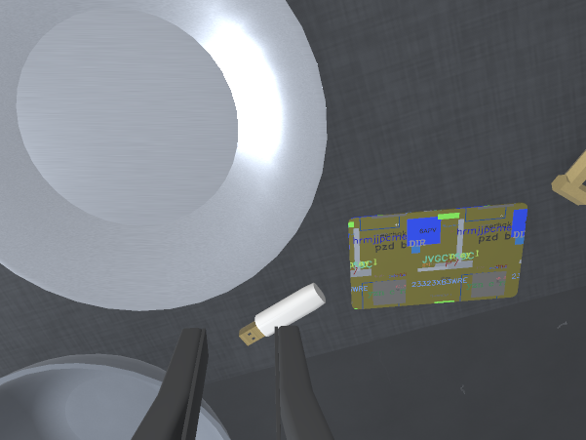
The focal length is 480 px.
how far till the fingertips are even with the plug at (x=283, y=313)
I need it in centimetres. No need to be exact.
10 centimetres

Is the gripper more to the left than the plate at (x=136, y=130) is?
No

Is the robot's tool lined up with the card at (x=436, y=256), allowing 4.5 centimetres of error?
No

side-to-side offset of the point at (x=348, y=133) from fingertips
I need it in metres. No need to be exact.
Right by 0.04 metres

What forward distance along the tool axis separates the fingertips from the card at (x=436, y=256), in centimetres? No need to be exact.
10 centimetres

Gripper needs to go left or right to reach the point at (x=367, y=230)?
Right

